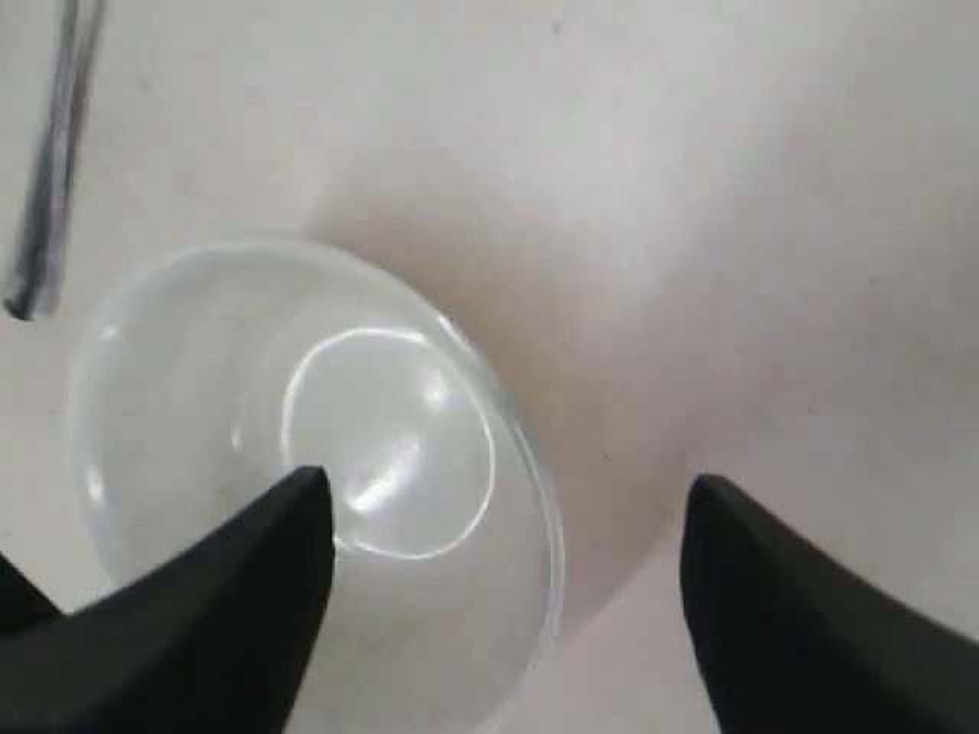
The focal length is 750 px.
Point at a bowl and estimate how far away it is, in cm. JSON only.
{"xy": [253, 358], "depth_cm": 20.5}
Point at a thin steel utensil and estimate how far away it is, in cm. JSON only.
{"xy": [35, 274], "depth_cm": 24.7}
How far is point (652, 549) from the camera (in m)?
0.201
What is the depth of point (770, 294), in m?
0.175
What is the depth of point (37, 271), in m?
0.247
